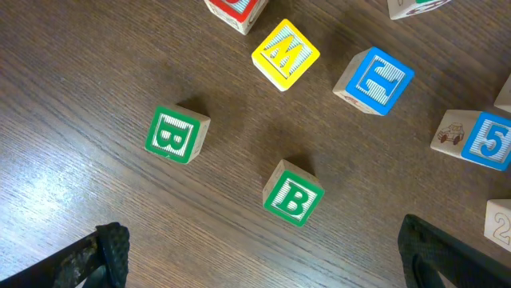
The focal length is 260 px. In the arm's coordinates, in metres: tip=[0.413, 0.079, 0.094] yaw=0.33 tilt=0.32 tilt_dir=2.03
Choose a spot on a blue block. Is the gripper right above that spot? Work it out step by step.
Blue block: pixel (487, 149)
Going straight down, the gripper lands at: (260, 170)
Error right in the image: about 0.139 m
Error up in the image: about 0.023 m
Image right, in the arm's axes = (cos(yaw), sin(yaw)) = (cos(0.33), sin(0.33)) = (0.946, 0.324)
Image up, in the arm's axes = (-sin(yaw), cos(yaw)) = (-0.324, 0.946)
Move = error right * image right + error up * image up = 0.139 * (0.946, 0.324) + 0.023 * (-0.324, 0.946) = (0.124, 0.067) m
Goal = tip + move = (0.413, 0.079) + (0.124, 0.067) = (0.537, 0.146) m
Length of the move = sqrt(0.124^2 + 0.067^2) = 0.141 m
Lined up (within 0.02 m)? 0.141 >= 0.02, so no
